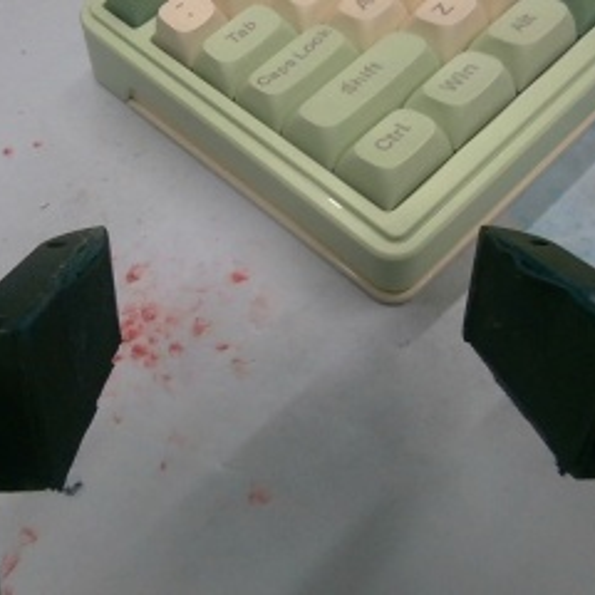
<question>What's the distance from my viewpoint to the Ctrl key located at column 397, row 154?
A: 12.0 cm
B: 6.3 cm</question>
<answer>A</answer>
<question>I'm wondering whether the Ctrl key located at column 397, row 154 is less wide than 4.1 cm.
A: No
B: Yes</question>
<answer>B</answer>
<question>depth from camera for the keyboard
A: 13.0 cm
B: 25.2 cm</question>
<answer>A</answer>
